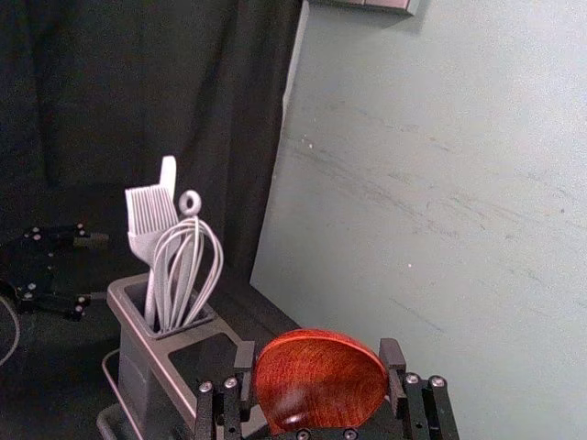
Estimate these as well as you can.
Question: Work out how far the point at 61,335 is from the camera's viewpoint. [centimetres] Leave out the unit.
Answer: 41.8

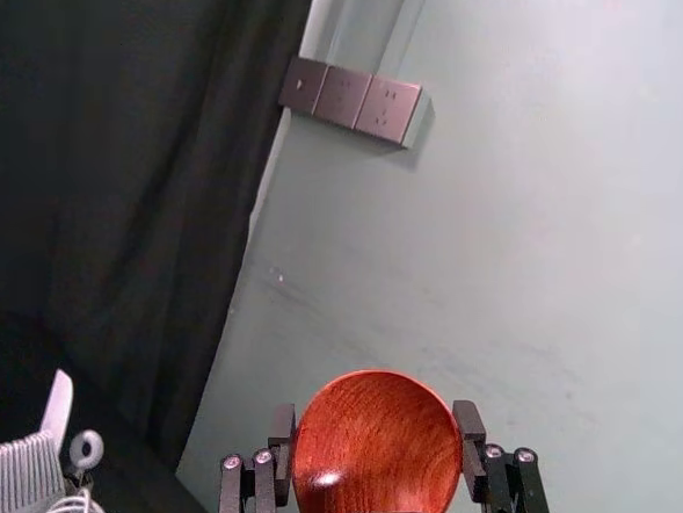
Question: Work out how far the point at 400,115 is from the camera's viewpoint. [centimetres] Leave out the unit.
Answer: 67.9

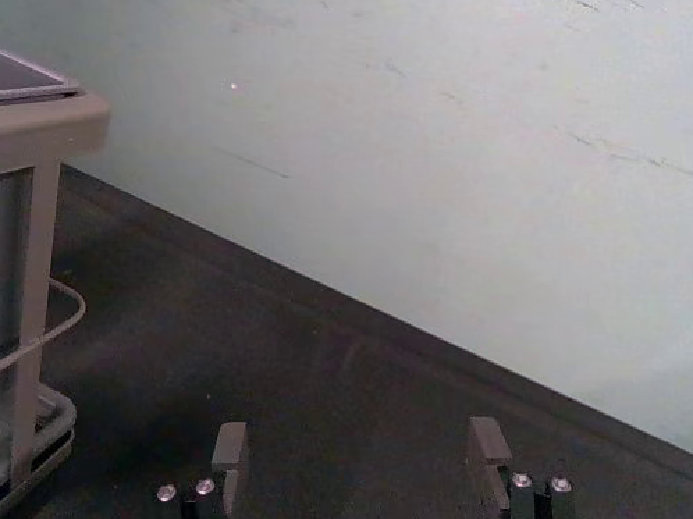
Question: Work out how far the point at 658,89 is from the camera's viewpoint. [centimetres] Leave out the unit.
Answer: 58.8

